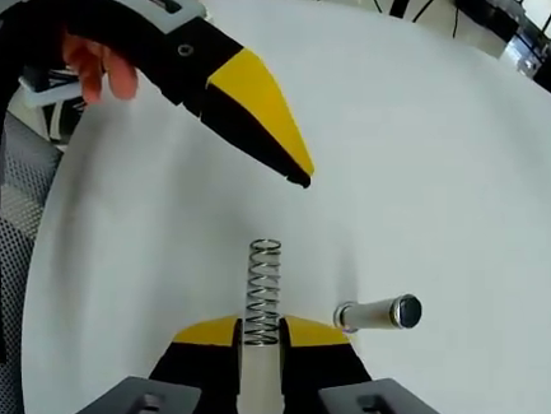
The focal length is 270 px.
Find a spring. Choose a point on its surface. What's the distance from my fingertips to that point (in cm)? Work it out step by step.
Where the fingertips would meet: pixel (258, 326), depth ≈ 12.5 cm
Spring: pixel (261, 320), depth ≈ 12.1 cm
Ahead = object depth - fingertip depth = 12.1 - 12.5 = -0.4 cm
Right of the fingertips ≈ 0.1 cm
Down from the fingertips ≈ -0.5 cm
Distance = √(ahead² + right² + down²) = √((-0.4)² + 0.1² + (-0.5)²) = 0.6 cm
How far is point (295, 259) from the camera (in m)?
0.137
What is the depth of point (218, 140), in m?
0.171
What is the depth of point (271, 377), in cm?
11.0
